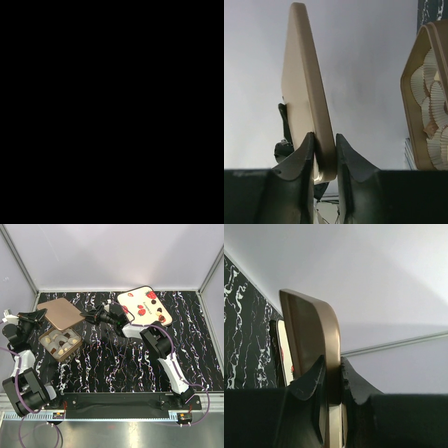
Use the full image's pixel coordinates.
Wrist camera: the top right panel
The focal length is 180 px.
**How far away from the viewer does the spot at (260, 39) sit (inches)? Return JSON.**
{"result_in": 20.0}

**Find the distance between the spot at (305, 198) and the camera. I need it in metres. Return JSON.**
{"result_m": 0.071}

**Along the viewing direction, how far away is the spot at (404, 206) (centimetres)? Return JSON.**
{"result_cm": 3.0}

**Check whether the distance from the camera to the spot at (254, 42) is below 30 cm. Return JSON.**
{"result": false}

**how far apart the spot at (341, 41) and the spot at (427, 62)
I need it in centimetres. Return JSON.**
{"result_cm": 26.0}

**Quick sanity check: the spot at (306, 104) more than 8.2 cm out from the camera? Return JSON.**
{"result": true}

